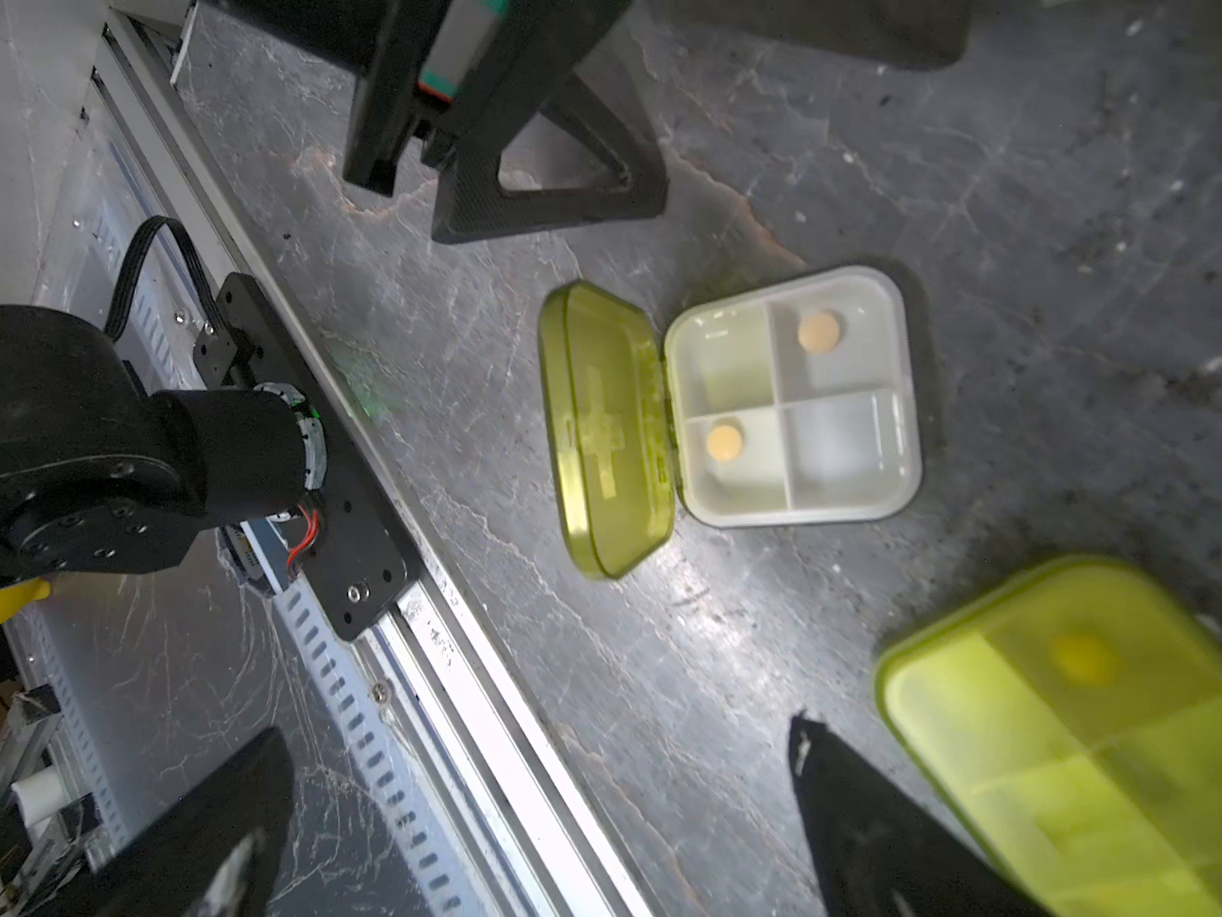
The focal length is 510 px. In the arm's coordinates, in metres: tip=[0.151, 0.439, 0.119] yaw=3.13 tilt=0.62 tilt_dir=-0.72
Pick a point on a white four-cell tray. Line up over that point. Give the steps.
White four-cell tray: pixel (847, 452)
Going straight down, the gripper lands at: (698, 586)
Error right in the image ≈ 0.045 m
Error up in the image ≈ 0.048 m
Image right, in the arm's axes = (cos(yaw), sin(yaw)) = (cos(3.13), sin(3.13)) = (-1.000, 0.012)
Image up, in the arm's axes = (-sin(yaw), cos(yaw)) = (-0.012, -1.000)
Move = error right × image right + error up × image up = 0.045 × (-1.000, 0.012) + 0.048 × (-0.012, -1.000) = (-0.046, -0.047) m
Goal = tip + move = (0.151, 0.439) + (-0.046, -0.047) = (0.105, 0.392) m
Distance to move = √((-0.046)² + (-0.047)²) = 0.066 m
Lined up already (within 0.02 m)? 0.066 ≥ 0.02, so no
